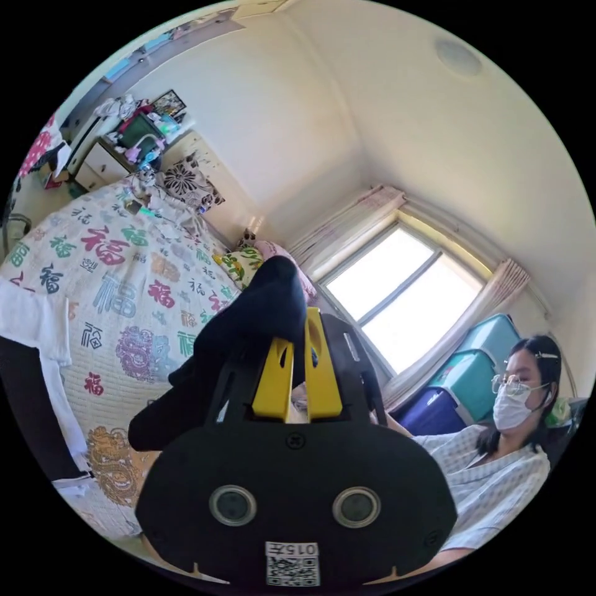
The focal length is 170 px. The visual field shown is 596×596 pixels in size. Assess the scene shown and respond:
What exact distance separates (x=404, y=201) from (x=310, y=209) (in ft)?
5.266

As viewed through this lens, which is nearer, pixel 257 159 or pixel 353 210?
pixel 257 159

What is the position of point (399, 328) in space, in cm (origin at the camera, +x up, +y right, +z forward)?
(-27.3, 115.2, 182.2)

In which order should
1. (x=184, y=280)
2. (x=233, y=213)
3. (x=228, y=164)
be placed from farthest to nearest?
1. (x=233, y=213)
2. (x=228, y=164)
3. (x=184, y=280)

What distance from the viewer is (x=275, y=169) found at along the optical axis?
200.7 cm

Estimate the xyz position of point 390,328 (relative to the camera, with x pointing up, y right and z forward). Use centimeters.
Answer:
(-28.2, 105.9, 186.7)

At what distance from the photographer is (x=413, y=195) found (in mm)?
2108

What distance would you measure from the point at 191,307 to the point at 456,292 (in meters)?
2.685

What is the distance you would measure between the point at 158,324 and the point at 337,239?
7.715 ft

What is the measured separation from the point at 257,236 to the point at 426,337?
8.698 feet

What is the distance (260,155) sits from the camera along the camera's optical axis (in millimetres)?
1765

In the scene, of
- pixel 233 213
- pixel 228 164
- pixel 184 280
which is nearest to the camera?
pixel 184 280

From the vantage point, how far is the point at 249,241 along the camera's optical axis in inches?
87.32

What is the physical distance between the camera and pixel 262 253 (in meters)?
2.056

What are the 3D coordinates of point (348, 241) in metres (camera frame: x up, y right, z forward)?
(0.889, 0.687, 2.328)

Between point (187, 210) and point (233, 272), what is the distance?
2.499 feet

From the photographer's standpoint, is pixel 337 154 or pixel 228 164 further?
pixel 337 154

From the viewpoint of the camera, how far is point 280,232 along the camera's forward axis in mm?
2797

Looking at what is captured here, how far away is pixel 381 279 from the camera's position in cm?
221.1

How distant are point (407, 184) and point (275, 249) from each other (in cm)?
232.0

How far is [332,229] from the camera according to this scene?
246.6 cm

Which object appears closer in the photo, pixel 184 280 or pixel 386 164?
pixel 184 280

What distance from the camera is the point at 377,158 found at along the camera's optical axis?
205.9 centimetres
